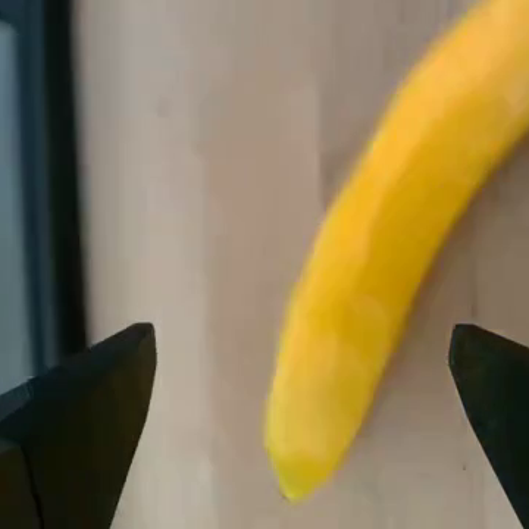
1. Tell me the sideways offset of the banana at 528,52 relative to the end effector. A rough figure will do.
2 inches right
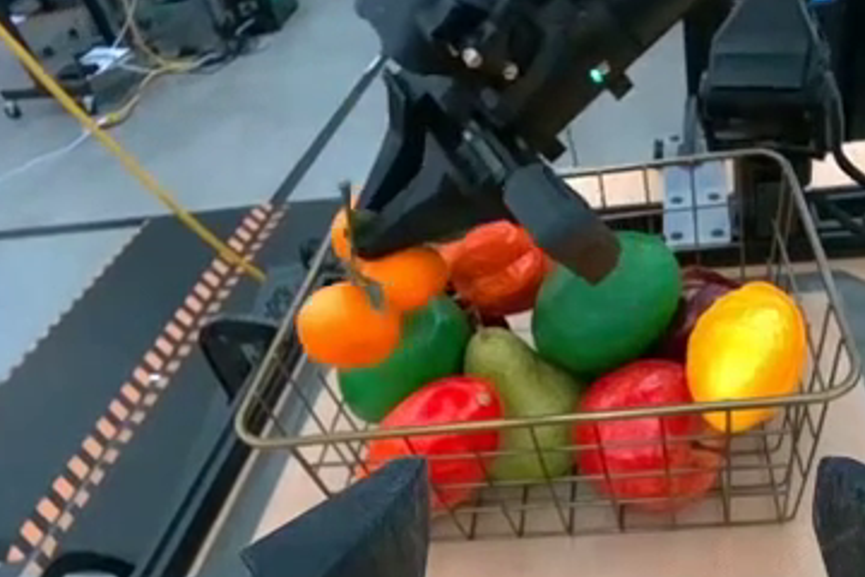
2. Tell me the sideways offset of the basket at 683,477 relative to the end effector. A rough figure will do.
2 inches right
